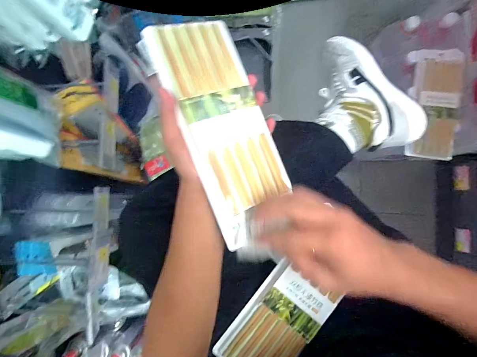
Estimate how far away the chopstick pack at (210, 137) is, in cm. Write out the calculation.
Edges: (172, 24), (274, 258)
Actual span ≈ 31.6 cm
Span in pixels = sqrt((274 - 172)^2 + (258 - 24)^2) = 255 px
Focal length ≈ 240 px
Depth = focal length * actual span / span in pixels = 240 * 31.6 / 255 = 29.7 cm
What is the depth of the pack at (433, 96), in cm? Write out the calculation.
Edges: (436, 49), (433, 159)
Actual span ≈ 28.4 cm
Span in pixels = sqrt((436 - 433)^2 + (159 - 49)^2) = 110 px
Depth = focal length * actual span / span in pixels = 240 * 28.4 / 110 = 62.0 cm
